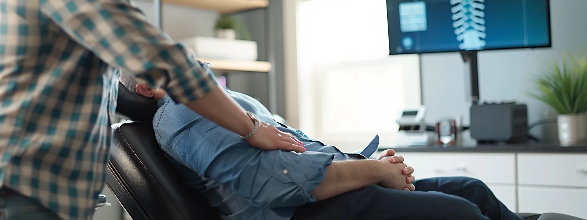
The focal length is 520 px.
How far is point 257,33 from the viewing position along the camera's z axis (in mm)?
3548

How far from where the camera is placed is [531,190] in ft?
7.17

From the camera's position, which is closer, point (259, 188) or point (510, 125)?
point (259, 188)

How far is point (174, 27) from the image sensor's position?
321cm

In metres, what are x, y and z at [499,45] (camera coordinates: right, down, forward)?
(0.98, -0.31, 2.47)

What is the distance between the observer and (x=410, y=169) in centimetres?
148

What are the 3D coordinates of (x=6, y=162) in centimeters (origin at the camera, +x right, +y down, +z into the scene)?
(-46, 8, 83)

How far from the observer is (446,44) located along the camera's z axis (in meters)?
2.58

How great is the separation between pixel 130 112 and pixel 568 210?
68.7 inches

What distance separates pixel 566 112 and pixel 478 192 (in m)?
1.14

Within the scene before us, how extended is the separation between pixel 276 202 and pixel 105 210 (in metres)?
2.11

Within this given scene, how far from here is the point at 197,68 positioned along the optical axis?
88cm

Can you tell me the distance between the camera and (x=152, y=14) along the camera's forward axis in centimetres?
317

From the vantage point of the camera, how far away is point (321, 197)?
1.27 m

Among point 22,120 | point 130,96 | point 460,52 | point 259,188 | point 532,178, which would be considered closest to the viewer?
point 22,120

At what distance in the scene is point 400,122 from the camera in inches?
105

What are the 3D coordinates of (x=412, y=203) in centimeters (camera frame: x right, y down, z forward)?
(29, 22, 125)

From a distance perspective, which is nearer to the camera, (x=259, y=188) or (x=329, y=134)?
(x=259, y=188)

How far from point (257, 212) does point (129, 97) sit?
0.49m

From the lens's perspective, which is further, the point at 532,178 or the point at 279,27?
the point at 279,27

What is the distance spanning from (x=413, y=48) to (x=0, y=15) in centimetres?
212

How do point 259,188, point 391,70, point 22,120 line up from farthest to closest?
point 391,70
point 259,188
point 22,120

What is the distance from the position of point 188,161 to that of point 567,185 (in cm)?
159
